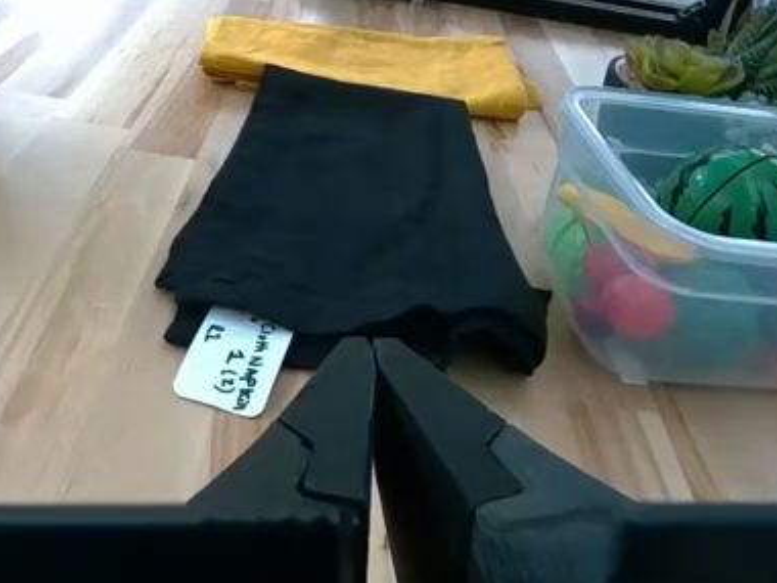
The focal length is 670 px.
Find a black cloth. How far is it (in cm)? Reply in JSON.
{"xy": [342, 240], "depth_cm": 31.7}
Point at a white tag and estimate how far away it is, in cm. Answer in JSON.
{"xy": [227, 371], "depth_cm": 25.2}
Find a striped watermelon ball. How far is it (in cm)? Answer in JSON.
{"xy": [737, 193], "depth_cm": 28.0}
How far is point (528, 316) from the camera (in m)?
0.260
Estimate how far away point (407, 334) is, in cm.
27.0
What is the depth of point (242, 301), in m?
0.275
